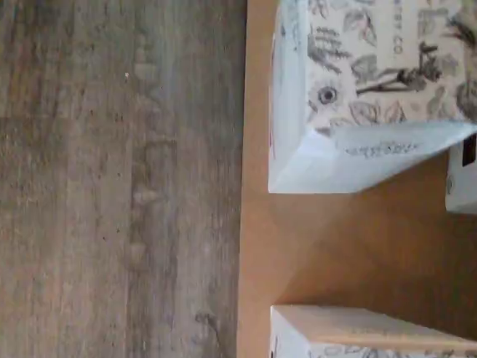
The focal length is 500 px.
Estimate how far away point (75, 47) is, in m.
0.443
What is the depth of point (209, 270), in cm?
42.8
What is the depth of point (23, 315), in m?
0.421
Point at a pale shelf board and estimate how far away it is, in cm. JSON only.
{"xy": [332, 250], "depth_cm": 35.8}
